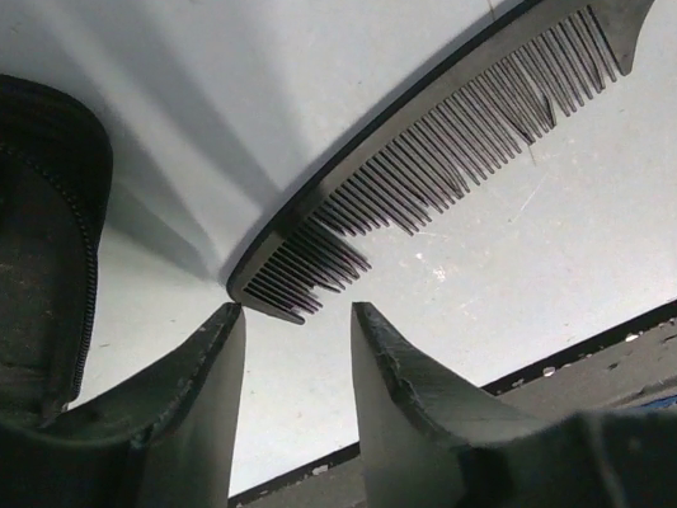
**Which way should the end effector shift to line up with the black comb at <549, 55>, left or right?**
Right

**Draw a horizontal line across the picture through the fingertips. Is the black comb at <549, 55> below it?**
No

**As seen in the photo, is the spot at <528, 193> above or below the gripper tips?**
Above

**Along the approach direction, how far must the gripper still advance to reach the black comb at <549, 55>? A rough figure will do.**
About 3 centimetres

